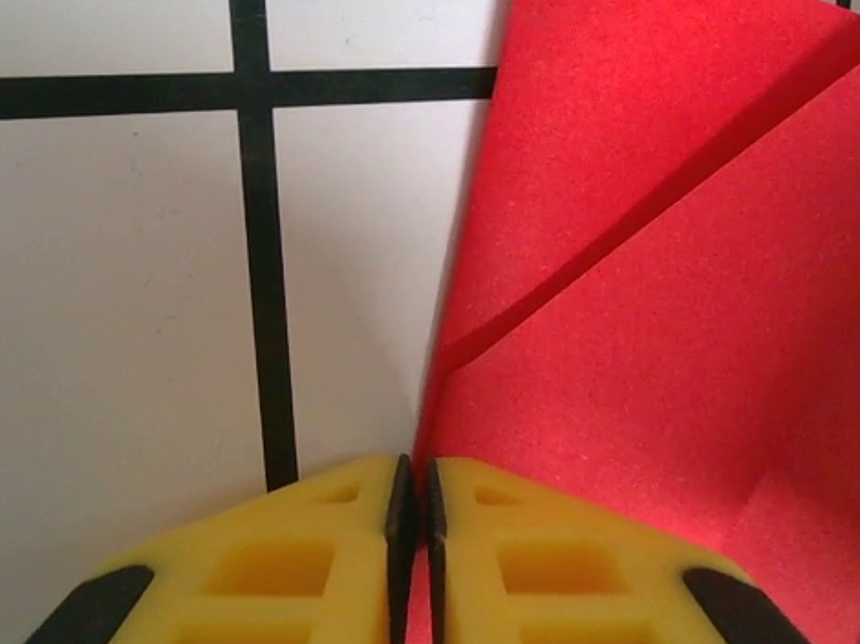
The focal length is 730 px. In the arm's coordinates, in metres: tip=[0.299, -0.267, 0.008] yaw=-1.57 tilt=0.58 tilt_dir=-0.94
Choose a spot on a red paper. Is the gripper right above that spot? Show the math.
Red paper: at (703, 330)
Spot straight below the gripper: (417, 489)
Gap right in the image ≈ 0.042 m
Gap up in the image ≈ 0.017 m
Image right, in the arm's axes = (cos(yaw), sin(yaw)) = (cos(-1.57), sin(-1.57)) = (0.001, -1.000)
Image up, in the arm's axes = (-sin(yaw), cos(yaw)) = (1.000, 0.001)
Move = gap right × image right + gap up × image up = 0.042 × (0.001, -1.000) + 0.017 × (1.000, 0.001) = (0.017, -0.042) m
Target = tip + move = (0.299, -0.267) + (0.017, -0.042) = (0.316, -0.309) m
Distance to move = √(0.017² + (-0.042)²) = 0.045 m
Lined up (within 0.02 m)? 0.045 ≥ 0.02, so no
